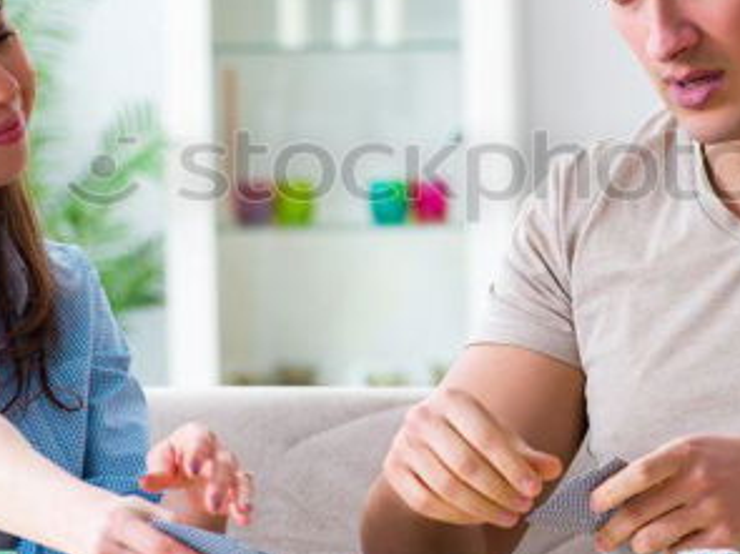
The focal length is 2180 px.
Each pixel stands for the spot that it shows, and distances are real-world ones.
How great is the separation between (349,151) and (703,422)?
3.28m

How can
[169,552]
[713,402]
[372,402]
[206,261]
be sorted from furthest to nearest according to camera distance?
[206,261]
[372,402]
[713,402]
[169,552]

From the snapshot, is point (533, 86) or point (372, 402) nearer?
point (372, 402)

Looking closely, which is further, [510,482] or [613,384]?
[613,384]

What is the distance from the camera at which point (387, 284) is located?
521 cm

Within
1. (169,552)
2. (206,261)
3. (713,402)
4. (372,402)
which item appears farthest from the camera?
(206,261)

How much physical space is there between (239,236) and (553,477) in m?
3.59

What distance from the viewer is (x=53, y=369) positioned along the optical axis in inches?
84.5

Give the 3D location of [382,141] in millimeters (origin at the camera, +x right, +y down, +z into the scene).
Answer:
(30, -323, 5199)

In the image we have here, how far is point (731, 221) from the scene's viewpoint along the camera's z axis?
202cm

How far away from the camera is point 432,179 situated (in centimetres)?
516

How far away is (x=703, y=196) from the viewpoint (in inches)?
80.9

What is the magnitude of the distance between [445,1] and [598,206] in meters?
3.05

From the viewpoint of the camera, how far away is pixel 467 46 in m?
5.04

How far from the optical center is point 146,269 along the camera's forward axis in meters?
5.36

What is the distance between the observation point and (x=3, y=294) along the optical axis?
7.08ft

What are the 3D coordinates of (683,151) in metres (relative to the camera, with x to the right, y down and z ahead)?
(0.31, -0.12, 2.12)

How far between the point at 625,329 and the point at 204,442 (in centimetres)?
46

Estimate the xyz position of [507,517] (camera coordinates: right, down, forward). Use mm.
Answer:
(107, 187, 1700)

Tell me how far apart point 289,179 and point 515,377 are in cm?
317

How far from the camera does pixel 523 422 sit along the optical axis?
2.09m

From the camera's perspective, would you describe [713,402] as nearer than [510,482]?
No

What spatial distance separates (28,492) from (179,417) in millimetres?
866
